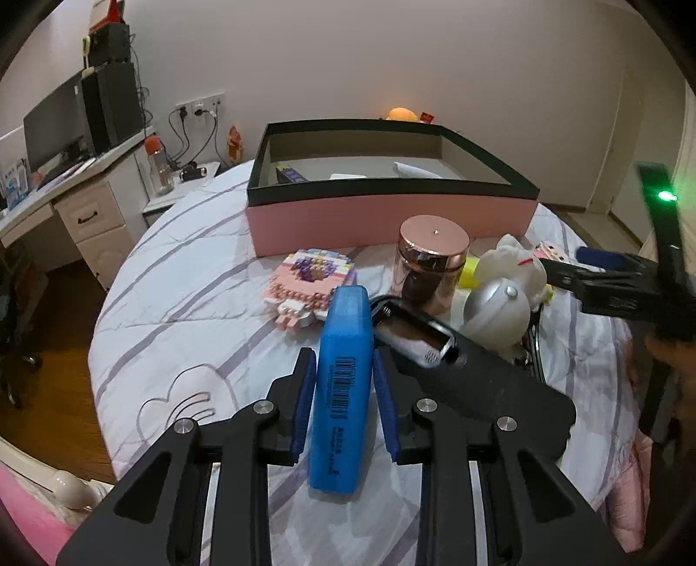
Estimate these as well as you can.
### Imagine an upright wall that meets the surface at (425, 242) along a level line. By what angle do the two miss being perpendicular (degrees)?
5 degrees

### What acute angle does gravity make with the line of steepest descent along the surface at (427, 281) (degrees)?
2 degrees

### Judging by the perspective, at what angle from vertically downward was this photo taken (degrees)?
45 degrees

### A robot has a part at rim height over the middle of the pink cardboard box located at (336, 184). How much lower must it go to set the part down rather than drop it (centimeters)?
5 centimetres

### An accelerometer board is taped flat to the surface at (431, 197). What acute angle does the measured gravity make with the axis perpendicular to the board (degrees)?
85 degrees

